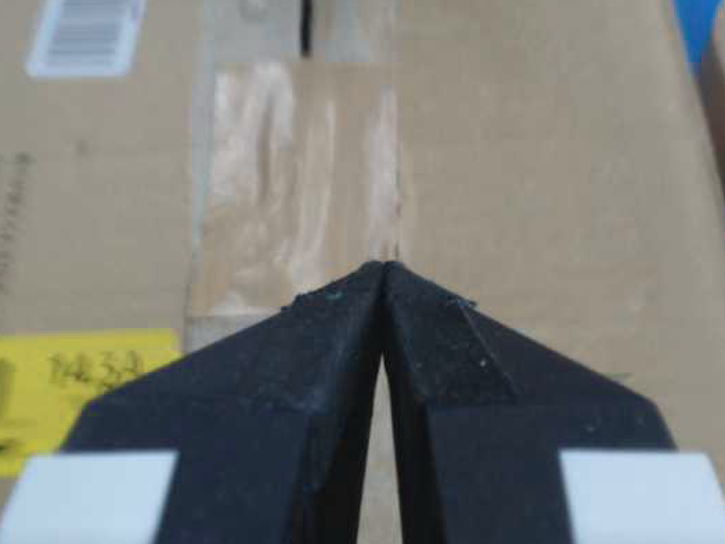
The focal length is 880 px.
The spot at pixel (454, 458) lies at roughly 2.6in from the camera.
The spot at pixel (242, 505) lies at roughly 2.5in from the camera.
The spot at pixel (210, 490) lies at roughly 2.5in from the camera.
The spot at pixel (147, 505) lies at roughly 2.5in from the camera.
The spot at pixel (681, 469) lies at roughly 2.5in from the camera.
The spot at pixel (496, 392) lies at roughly 3.1in from the camera.
